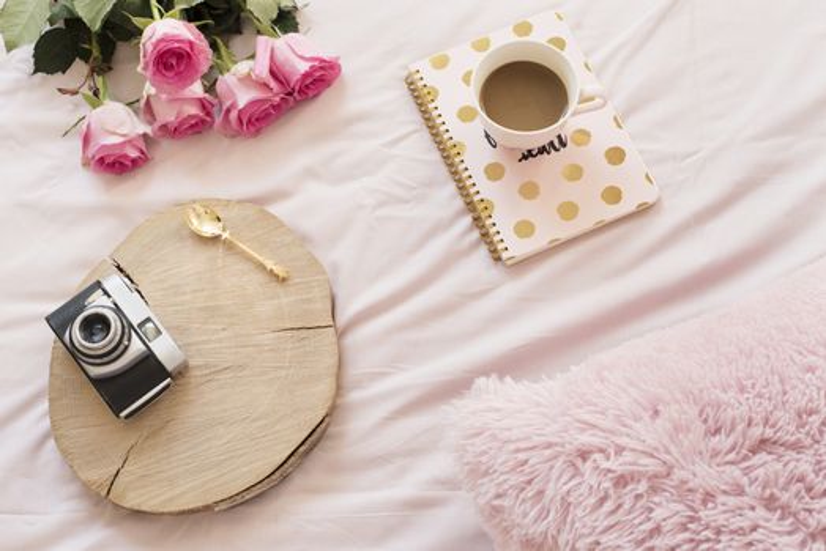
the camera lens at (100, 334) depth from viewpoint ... 41 inches
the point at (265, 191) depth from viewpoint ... 46 inches
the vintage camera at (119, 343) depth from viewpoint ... 41 inches
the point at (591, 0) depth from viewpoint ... 48 inches
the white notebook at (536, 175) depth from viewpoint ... 45 inches
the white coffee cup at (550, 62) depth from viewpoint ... 44 inches
